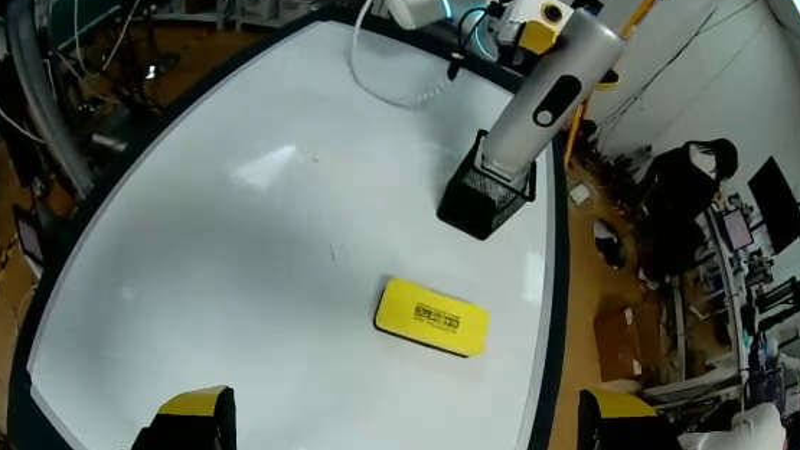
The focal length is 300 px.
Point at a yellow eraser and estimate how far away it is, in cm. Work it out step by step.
Pixel: (417, 313)
Opposite edges: (381, 301), (486, 335)
Span in the image = sqrt((486 - 381)^2 + (335 - 301)^2) = 110 px
Real span ≈ 10.9 cm
Distance = focal length * real span / span in the image = 300 * 10.9 / 110 = 29.7 cm
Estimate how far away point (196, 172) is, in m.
0.295
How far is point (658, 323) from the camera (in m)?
1.273
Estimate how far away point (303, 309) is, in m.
0.274
